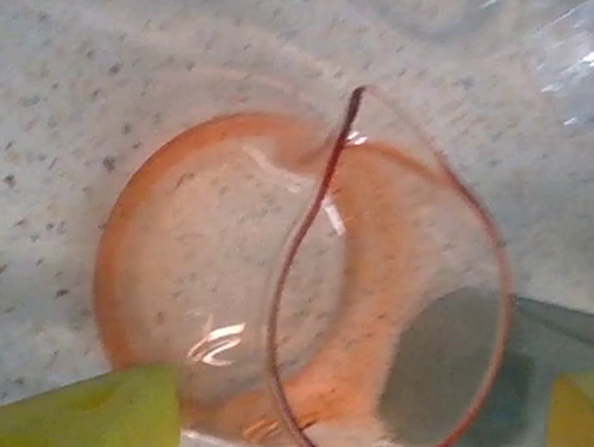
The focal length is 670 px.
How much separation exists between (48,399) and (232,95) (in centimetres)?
15.7

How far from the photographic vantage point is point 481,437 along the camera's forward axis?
0.780 feet

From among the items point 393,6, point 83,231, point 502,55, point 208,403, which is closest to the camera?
point 83,231

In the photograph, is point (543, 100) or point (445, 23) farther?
point (543, 100)

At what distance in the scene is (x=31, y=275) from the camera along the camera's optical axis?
7.88 inches

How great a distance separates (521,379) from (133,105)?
0.157m

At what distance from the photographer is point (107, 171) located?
20.8 centimetres

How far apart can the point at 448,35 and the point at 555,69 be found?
2.81 inches

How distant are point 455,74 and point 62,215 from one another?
0.167 m

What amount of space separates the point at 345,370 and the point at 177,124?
0.105 meters

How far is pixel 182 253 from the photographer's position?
0.731ft

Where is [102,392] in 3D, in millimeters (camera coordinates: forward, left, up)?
(85, 23, -20)

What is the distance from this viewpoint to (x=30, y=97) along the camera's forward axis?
195 millimetres

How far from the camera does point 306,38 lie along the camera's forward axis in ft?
0.785

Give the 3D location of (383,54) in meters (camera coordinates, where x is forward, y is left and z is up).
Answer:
(0.258, -0.034, 0.067)

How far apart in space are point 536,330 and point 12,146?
0.184 metres

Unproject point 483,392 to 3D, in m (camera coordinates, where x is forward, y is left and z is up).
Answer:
(0.173, -0.048, -0.043)

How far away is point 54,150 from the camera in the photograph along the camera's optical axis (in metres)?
0.200

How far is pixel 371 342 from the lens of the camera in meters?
0.246

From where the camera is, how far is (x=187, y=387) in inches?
8.97

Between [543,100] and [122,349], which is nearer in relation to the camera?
[122,349]

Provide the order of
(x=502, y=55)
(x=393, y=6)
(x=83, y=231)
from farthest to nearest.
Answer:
(x=502, y=55) > (x=393, y=6) > (x=83, y=231)
